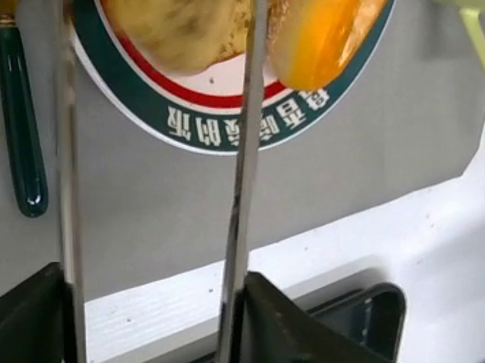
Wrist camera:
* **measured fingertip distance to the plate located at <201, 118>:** 0.126 metres
